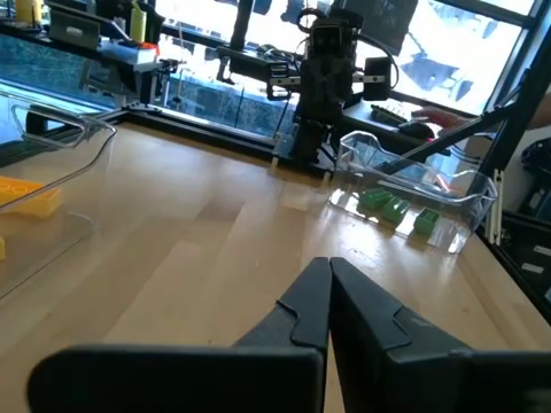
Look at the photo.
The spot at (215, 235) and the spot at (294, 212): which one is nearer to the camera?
spot at (215, 235)

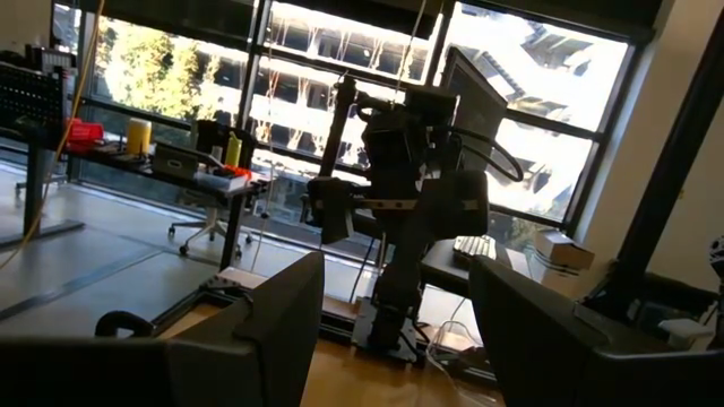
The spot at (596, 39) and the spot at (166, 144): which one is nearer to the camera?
spot at (166, 144)

